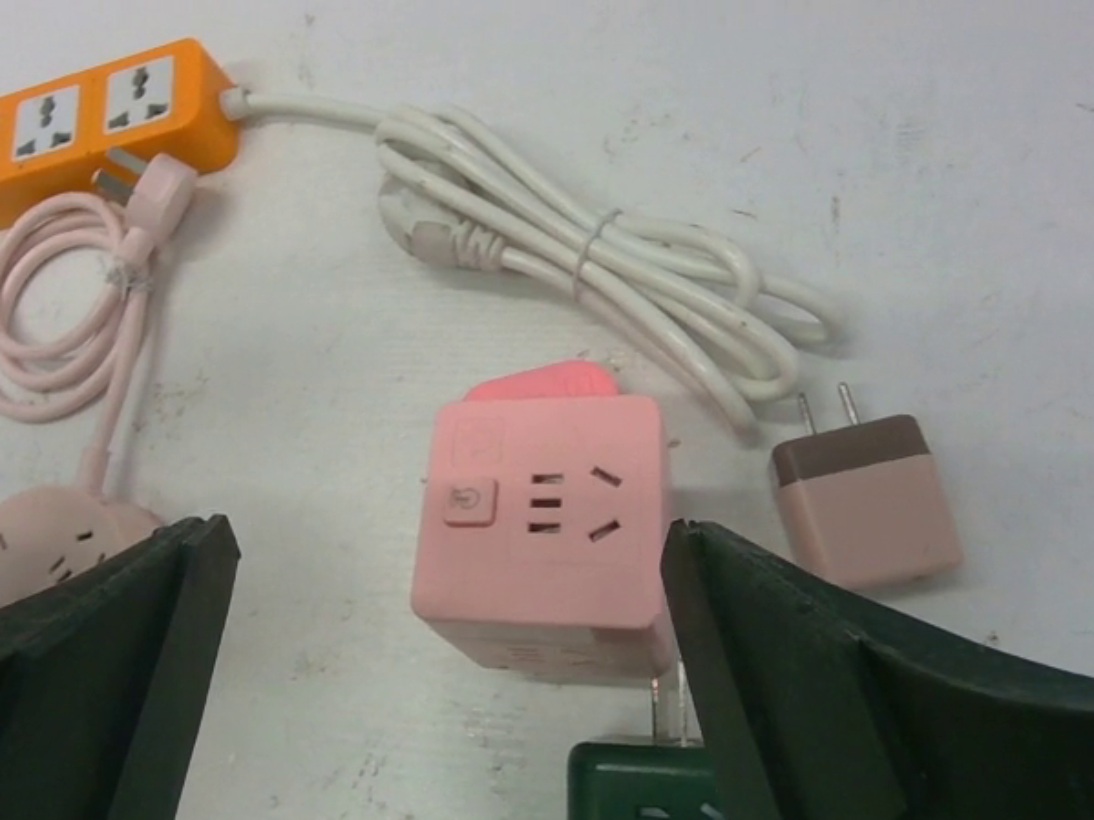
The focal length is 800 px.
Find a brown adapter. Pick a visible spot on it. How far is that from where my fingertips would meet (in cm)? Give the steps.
Where the fingertips would meet: at (445, 534), depth: about 14.9 cm
Brown adapter: at (862, 503), depth: about 22.0 cm
Ahead = object depth - fingertip depth = 22.0 - 14.9 = 7.1 cm
Right of the fingertips: about 11.5 cm
Down from the fingertips: about 0.0 cm
Total distance = sqrt(ahead^2 + right^2 + down^2) = sqrt(7.1^2 + 11.5^2 + 0.0^2) = 13.5 cm
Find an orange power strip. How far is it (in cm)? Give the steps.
Pixel: (68, 128)
Edge pixels: (53, 80), (84, 189)
Size in the image = sqrt((84 - 53)^2 + (189 - 80)^2) = 113 px
Real size: about 5.4 cm
Distance = focal length * real size / size in the image = 800 * 5.4 / 113 = 38.2 cm
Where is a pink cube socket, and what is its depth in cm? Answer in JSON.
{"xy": [543, 539], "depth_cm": 18.8}
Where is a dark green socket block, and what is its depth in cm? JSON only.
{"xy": [643, 813], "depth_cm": 18.7}
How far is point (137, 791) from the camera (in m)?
0.107
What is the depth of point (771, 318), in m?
0.263
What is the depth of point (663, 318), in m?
0.246
